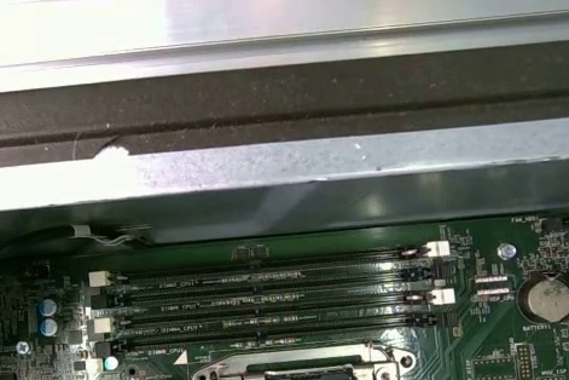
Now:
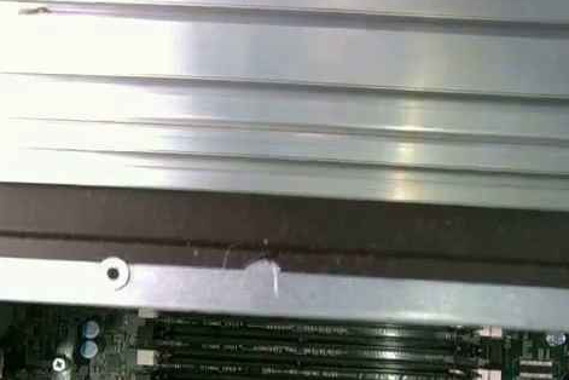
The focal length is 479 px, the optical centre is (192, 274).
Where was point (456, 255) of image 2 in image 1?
[295, 113]
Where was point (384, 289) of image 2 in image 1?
[232, 157]
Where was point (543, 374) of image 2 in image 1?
[499, 289]
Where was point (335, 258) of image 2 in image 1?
[179, 133]
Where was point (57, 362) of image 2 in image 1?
[20, 345]
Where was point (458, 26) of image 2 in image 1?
out of view
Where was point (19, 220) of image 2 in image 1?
out of view
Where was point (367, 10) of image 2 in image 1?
out of view
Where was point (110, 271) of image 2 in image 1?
out of view
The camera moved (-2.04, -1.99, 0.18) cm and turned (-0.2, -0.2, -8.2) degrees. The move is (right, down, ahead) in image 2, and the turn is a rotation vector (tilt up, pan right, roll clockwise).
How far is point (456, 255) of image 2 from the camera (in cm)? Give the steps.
In image 1: (295, 113)
Lens distortion: small
Without the rotation = (295, 113) rotated by (0.2, 0.2, 8.2) degrees = (319, 128)
Parallax in x = 319 − 456 = -137 px
Pixels from centre = 319 − 192 = 127 px
Depth = (focal length × move right − pixels from centre × move ahead) ÷ parallax = (479 × (-2.04) − 127 × 0.18) ÷ (-137) = (-977.16 − 22.86) ÷ (-137) = -1000.02 ÷ (-137) = 7.3 cm
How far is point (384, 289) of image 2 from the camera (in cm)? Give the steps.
In image 1: (232, 157)
Lens distortion: small
Without the rotation = (232, 157) rotated by (0.2, 0.2, 8.2) degrees = (250, 162)
Parallax in x = 250 − 384 = -134 px
Pixels from centre = 250 − 192 = 58 px
Depth = (focal length × move right − pixels from centre × move ahead) ÷ parallax = (479 × (-2.04) − 58 × 0.18) ÷ (-134) = (-977.16 − 10.44) ÷ (-134) = -987.6 ÷ (-134) = 7.4 cm
